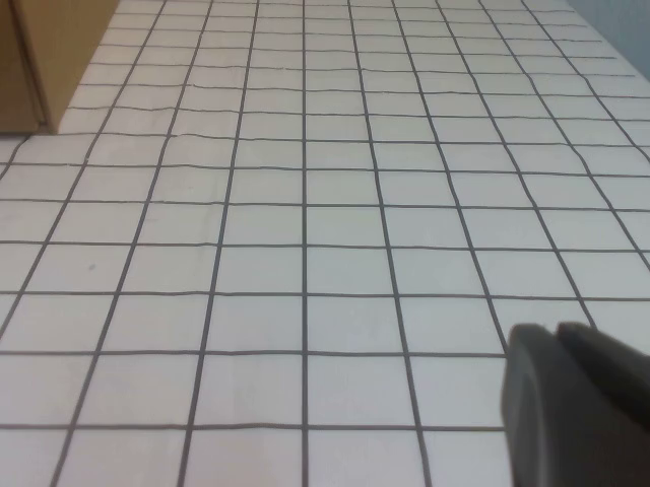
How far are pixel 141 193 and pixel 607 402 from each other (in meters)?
0.354

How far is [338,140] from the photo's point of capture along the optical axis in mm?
460

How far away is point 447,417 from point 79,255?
219mm

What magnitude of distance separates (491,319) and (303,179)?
162 mm

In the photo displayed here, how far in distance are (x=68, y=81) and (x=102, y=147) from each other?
0.082 meters

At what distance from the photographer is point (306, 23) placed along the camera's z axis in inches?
25.22

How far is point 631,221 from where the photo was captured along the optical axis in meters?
0.398

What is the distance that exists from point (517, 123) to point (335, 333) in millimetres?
272

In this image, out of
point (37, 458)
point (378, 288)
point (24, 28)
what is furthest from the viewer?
point (24, 28)

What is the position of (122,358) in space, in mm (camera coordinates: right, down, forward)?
(-93, 52, 296)

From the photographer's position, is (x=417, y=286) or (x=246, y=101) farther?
(x=246, y=101)

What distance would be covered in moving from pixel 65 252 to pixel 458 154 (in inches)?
10.86

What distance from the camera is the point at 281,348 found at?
0.304 meters

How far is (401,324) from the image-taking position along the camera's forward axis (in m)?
0.321

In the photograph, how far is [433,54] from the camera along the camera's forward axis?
0.591 m

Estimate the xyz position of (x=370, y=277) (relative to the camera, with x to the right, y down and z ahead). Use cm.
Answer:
(3.0, 1.5, 34.6)

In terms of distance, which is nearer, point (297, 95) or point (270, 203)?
point (270, 203)

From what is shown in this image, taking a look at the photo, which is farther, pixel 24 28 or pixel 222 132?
pixel 222 132

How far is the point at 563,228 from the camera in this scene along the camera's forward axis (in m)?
0.388

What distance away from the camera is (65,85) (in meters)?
0.472

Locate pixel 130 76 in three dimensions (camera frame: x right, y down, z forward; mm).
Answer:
(-160, -150, 531)

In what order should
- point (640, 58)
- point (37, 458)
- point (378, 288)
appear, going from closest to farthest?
point (37, 458)
point (378, 288)
point (640, 58)

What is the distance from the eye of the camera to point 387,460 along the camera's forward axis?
26.1 cm
